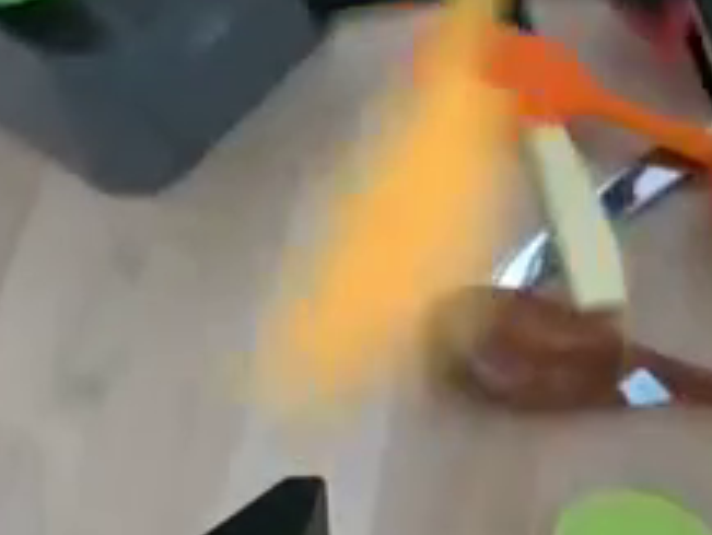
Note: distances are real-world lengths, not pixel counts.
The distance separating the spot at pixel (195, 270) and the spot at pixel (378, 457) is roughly 96 millimetres.
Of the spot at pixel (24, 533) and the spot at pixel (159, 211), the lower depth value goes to the spot at pixel (24, 533).
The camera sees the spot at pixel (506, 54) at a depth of 396 millimetres.
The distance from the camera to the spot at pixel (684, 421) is 336 millimetres.
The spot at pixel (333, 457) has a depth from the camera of 336 millimetres.
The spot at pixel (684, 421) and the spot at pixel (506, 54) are 150 millimetres apart.
